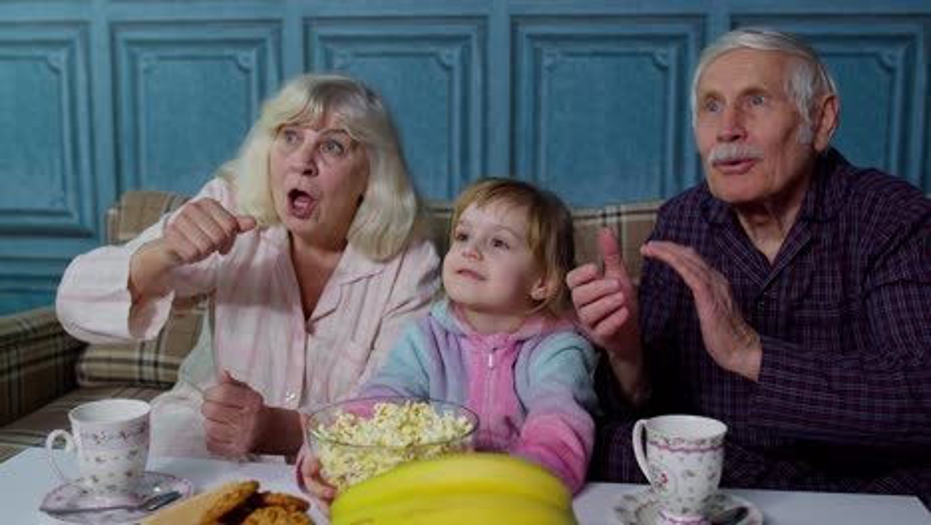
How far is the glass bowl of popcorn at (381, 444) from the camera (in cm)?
109.4
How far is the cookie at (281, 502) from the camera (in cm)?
109.8
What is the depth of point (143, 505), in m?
1.192
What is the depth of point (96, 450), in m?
1.179
